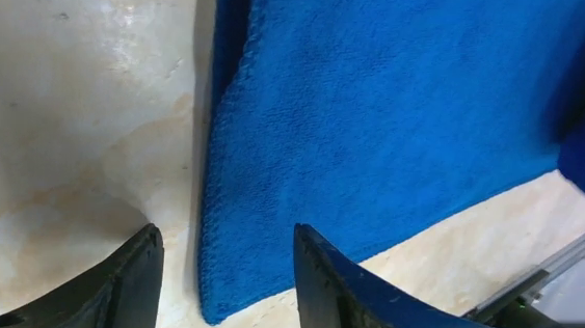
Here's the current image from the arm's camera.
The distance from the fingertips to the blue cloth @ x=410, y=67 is 10.2 cm.
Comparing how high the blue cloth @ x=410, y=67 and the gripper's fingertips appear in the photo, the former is higher.
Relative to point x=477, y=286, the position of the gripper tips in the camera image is higher.
